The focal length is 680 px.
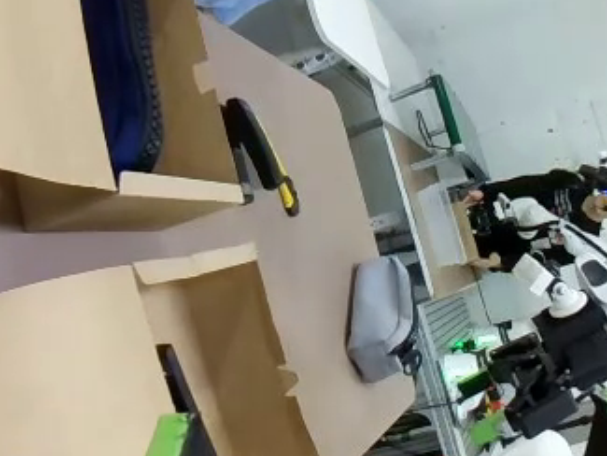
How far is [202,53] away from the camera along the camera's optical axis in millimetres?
590

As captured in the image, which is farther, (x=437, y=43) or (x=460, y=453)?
(x=437, y=43)

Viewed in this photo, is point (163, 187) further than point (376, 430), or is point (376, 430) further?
point (376, 430)

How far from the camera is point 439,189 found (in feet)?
7.422

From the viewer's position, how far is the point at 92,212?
0.438 m

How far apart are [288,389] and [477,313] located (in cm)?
232.4

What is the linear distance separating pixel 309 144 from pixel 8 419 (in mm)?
799

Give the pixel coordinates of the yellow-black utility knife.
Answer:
[256, 152]

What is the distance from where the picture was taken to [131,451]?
35.5 cm

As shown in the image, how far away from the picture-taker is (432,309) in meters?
2.131

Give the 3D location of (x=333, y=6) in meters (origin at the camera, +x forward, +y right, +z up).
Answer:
(1.485, 0.062, 0.503)

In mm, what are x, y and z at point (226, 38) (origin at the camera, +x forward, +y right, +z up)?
(861, -103, 247)

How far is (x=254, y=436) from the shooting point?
584mm

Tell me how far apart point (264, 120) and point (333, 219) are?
0.706 feet

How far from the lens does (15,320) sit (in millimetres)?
313

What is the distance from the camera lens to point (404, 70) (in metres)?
2.188

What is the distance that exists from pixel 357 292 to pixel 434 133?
141.5cm

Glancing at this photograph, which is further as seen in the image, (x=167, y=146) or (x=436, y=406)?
(x=436, y=406)
